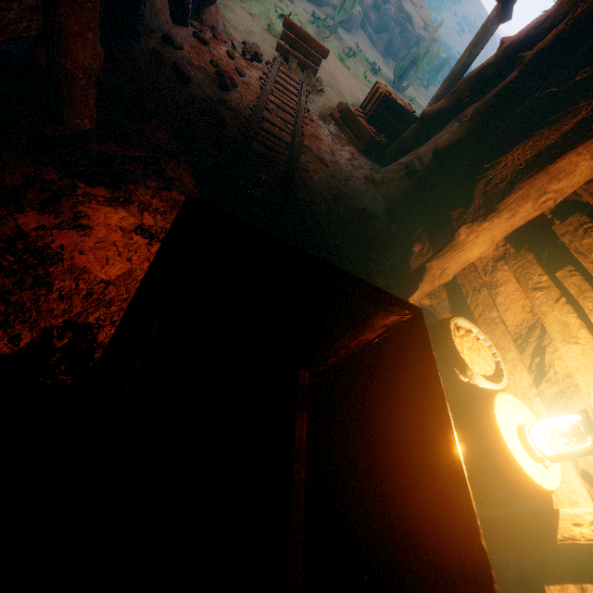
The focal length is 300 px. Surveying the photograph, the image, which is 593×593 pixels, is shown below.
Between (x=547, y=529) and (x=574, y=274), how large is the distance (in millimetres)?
1989

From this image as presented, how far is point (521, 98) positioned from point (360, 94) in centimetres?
1044

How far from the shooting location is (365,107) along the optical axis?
6.44 metres

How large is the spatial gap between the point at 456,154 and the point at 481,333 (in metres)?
3.24

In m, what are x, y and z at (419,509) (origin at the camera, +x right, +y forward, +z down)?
(0.38, 0.92, 0.66)

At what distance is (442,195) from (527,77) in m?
1.70

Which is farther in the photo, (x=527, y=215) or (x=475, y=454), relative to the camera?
(x=527, y=215)

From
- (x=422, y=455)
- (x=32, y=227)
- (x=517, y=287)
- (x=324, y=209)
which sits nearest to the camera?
(x=422, y=455)

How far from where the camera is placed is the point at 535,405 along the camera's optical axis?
2.46 metres

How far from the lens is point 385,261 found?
13.6 ft

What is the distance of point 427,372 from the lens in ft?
3.53

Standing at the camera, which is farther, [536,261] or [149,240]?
[536,261]

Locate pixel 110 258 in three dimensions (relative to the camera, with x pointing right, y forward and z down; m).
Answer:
(-1.37, 2.18, -0.28)

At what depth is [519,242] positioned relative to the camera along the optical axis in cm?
352

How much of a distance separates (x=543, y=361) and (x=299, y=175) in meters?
3.76

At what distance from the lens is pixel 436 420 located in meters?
0.98

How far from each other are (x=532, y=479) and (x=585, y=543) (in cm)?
56

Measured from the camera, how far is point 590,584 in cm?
227

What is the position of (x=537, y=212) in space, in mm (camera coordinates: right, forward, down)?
(2404, 2953, -835)

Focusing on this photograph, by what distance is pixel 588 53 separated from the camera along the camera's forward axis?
11.4ft

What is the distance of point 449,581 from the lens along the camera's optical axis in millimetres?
780

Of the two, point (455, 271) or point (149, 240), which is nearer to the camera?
point (149, 240)

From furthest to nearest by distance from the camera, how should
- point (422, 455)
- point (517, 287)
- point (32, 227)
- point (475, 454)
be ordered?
point (517, 287)
point (32, 227)
point (475, 454)
point (422, 455)
